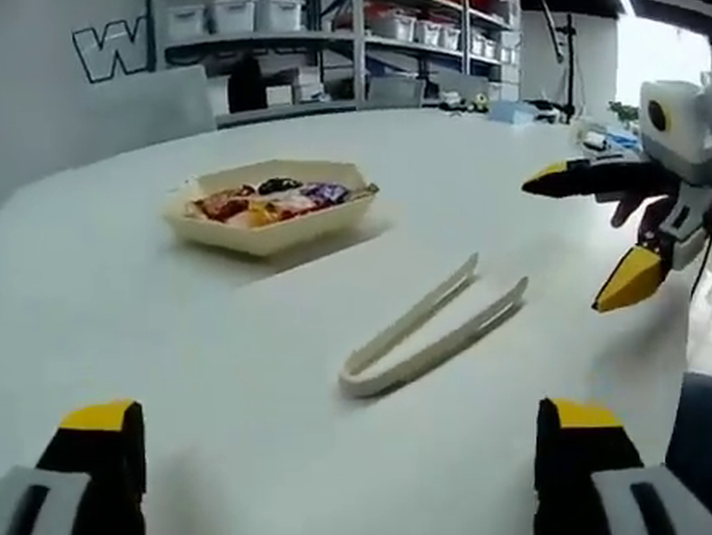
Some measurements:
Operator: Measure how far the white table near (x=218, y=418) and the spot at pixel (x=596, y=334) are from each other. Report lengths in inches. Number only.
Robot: 9.1
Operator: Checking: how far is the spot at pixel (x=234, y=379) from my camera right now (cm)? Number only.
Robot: 16.2
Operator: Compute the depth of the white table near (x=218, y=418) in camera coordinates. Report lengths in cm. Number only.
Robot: 14.1
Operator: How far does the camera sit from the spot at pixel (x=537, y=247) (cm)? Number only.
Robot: 28.5
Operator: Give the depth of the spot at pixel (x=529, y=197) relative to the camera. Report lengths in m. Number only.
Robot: 0.402
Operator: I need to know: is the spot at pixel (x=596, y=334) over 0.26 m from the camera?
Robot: Nope.
